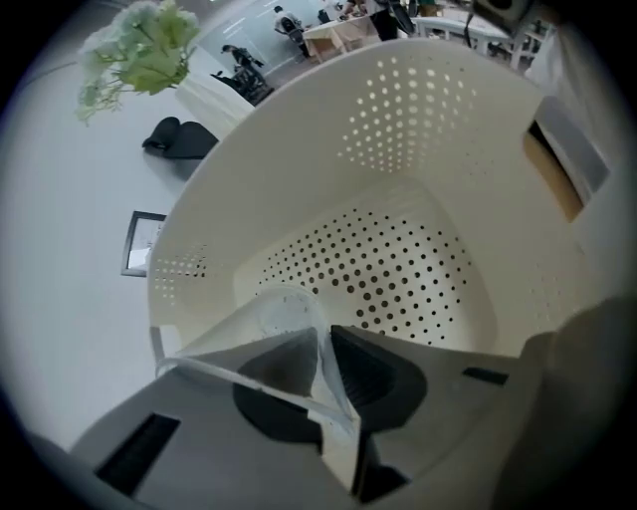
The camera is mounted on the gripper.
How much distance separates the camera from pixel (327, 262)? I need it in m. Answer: 0.204
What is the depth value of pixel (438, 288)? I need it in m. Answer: 0.145
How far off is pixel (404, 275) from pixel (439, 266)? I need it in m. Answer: 0.043
